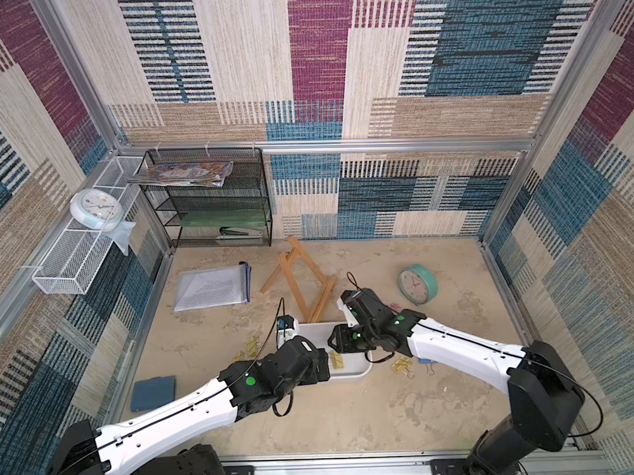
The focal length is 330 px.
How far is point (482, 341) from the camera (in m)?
0.526
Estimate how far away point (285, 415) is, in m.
0.633
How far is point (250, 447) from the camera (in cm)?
79.9
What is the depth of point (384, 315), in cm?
67.5
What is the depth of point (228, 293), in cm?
107.7
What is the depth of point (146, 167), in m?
0.929
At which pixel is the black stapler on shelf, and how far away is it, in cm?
(226, 233), 113.1 cm
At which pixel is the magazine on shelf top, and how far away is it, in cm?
(207, 173), 88.5 cm
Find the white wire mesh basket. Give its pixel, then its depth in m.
(101, 209), 0.768 m
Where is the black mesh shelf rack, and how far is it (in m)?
(192, 215), 1.116 m
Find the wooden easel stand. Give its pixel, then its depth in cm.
(285, 259), 87.4 cm
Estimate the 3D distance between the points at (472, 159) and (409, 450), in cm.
84.7
